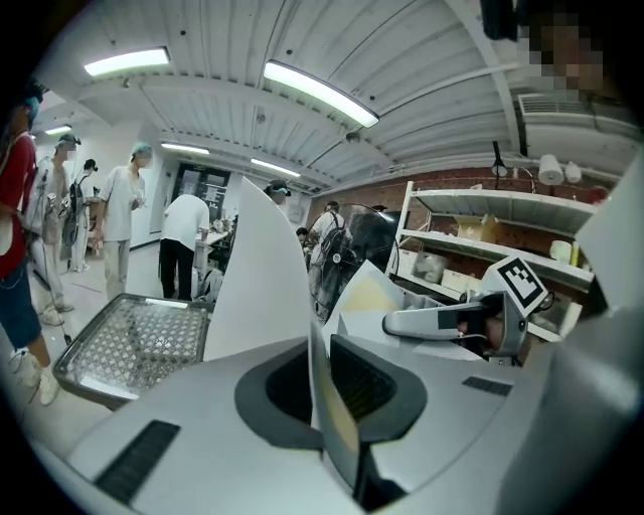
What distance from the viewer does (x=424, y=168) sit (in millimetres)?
2001

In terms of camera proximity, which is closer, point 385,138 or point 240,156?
point 385,138

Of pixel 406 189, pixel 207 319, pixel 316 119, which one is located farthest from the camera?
pixel 406 189

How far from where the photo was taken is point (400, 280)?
1.600 m

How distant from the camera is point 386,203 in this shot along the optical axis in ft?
8.939

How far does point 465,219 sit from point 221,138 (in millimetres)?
4881

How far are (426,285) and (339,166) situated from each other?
11.443ft

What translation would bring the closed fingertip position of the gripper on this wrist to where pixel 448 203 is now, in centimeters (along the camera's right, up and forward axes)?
(136.5, 70.0, 129.1)

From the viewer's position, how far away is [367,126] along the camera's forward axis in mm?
1440

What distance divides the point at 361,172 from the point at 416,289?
317.6 centimetres

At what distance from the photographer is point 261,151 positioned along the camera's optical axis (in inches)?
127.20

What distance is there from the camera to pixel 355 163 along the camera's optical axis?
313.4 cm

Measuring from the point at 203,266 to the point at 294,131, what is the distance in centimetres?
284.7

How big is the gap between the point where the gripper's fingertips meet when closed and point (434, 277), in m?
1.498

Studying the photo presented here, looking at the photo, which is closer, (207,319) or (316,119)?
(207,319)

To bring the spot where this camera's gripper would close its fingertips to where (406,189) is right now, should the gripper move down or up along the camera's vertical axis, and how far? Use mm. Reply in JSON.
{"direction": "up", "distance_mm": 1319}

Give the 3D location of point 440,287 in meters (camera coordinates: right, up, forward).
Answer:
(0.999, -0.237, 1.157)

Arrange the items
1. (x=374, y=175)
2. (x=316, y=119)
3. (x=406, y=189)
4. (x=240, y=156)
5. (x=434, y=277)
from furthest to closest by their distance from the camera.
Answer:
1. (x=240, y=156)
2. (x=374, y=175)
3. (x=406, y=189)
4. (x=316, y=119)
5. (x=434, y=277)

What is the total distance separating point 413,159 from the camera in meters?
2.357

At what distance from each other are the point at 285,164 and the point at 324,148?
53.31 inches

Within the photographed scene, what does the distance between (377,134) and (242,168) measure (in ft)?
13.780

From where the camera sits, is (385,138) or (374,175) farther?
(374,175)

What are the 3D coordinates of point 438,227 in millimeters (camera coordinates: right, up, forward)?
(1549, 458, 1828)

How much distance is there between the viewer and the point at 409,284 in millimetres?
1521

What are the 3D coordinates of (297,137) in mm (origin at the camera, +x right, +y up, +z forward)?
(-604, 2486, 2539)

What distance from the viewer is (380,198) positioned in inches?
113.37

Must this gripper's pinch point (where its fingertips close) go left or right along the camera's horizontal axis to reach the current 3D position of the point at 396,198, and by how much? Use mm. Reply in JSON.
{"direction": "right", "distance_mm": 1271}
